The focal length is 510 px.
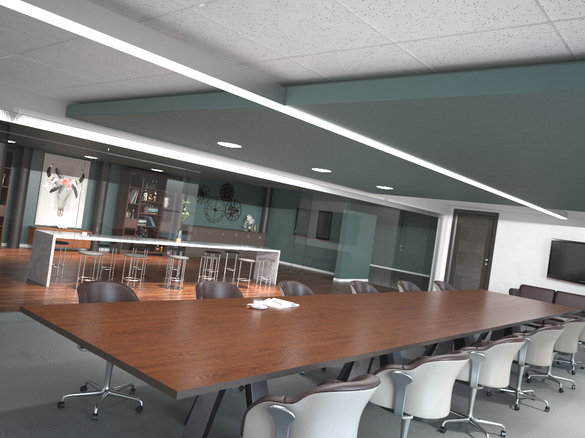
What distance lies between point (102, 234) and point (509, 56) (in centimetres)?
453

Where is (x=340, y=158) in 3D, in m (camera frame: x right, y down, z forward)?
(0.48, -0.61, 5.06)

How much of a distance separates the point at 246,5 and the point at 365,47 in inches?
23.5

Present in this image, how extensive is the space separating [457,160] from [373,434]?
2238 mm

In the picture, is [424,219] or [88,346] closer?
[88,346]

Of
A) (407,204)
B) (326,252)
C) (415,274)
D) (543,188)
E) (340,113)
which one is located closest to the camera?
(340,113)

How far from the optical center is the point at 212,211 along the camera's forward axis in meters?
14.2

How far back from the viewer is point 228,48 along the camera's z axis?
2.63m

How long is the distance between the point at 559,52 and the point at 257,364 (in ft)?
5.98

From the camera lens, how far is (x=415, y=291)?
21.9 feet

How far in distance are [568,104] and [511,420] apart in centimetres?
290

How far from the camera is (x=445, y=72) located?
94.5 inches

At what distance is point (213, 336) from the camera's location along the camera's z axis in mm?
2593

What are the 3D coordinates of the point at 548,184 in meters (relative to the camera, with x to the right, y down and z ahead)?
(2.44, -0.33, 4.82)

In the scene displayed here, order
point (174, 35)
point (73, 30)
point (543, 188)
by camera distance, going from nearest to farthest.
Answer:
point (73, 30), point (174, 35), point (543, 188)

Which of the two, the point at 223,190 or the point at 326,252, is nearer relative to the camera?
the point at 326,252

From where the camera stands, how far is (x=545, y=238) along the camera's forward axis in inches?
415

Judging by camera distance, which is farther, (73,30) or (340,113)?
(340,113)

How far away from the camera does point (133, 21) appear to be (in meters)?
2.26

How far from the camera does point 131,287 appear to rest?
5.82 meters

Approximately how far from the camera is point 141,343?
7.54 feet

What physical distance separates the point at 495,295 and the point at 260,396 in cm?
513

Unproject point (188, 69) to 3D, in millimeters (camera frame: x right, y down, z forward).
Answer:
(-513, -743, 2509)
